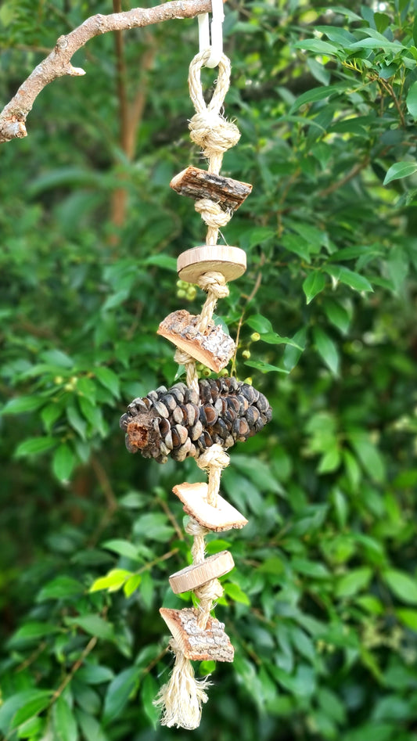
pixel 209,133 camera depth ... 67.1 cm.
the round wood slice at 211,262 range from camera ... 65.0 cm.
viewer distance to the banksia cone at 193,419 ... 65.8 cm.
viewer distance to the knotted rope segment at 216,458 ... 66.5 cm.
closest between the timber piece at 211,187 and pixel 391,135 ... The timber piece at 211,187.
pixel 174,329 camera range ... 66.7 cm.
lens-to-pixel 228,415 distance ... 67.1 cm.
